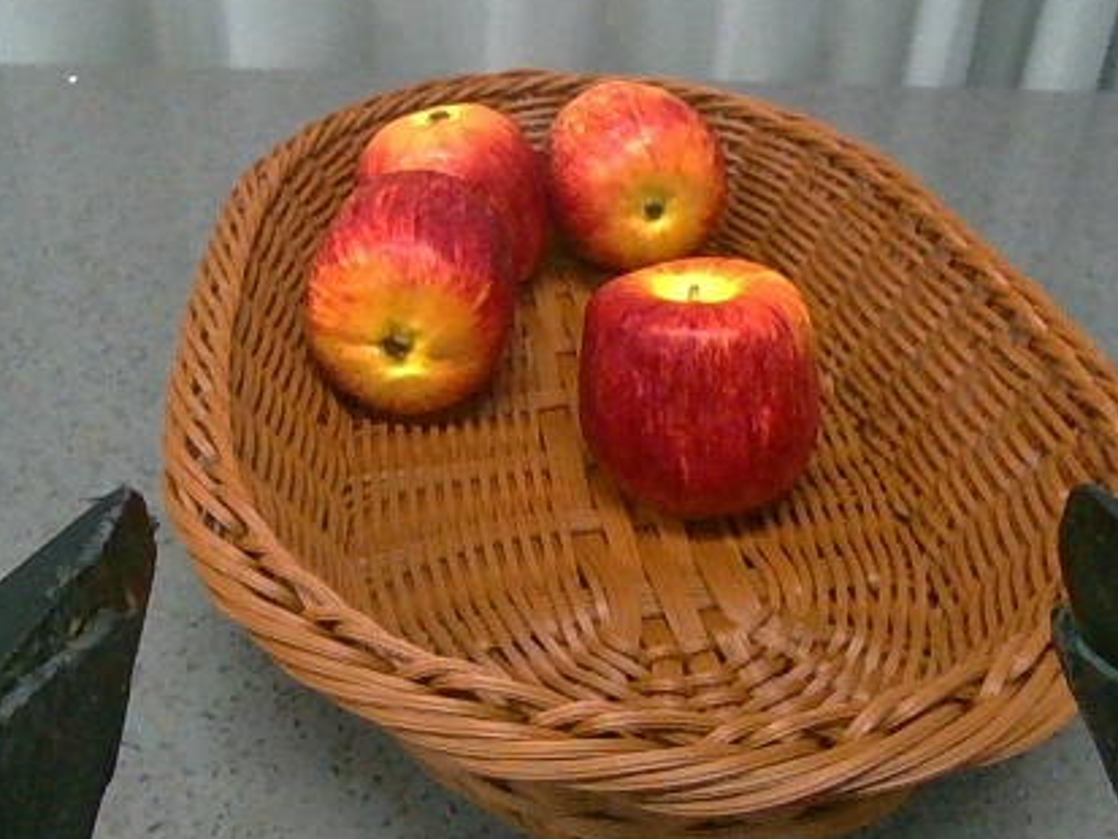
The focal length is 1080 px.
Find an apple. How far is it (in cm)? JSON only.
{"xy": [697, 345], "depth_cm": 26.9}
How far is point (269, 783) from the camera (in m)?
0.242
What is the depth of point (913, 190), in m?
0.367
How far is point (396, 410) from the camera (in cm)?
33.2
